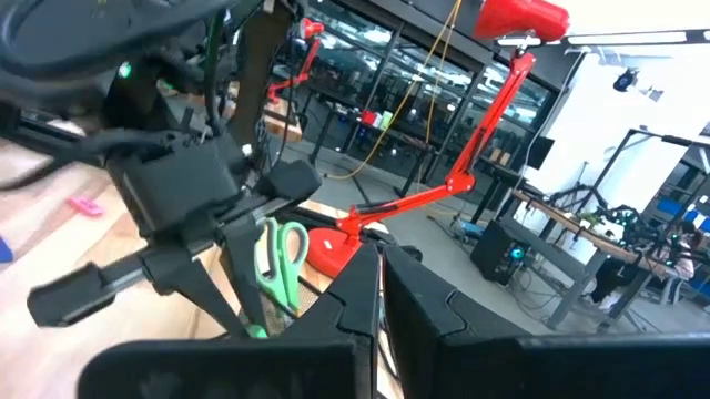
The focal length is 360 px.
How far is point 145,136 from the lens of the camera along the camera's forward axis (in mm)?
222

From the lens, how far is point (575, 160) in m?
4.184

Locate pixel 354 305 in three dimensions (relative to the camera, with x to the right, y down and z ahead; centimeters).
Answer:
(0.0, 2.0, 6.8)

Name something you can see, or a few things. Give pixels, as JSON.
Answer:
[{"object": "scissors", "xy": [276, 262]}]

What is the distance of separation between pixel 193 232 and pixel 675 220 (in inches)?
159.39

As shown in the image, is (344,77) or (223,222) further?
(344,77)

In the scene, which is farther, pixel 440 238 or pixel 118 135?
pixel 440 238

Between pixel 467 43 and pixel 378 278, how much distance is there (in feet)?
15.442

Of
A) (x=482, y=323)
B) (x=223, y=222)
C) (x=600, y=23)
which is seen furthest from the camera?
(x=600, y=23)

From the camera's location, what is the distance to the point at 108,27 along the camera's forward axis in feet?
0.551

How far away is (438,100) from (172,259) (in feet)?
14.775

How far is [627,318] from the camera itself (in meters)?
3.431

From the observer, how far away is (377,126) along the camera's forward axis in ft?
14.013

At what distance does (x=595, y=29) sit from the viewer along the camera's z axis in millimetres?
3694

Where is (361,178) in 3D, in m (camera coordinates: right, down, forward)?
(0.090, -0.238, 4.740)

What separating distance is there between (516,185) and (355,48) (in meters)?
2.335

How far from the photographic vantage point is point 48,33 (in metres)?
0.159

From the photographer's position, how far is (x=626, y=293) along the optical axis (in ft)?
10.220
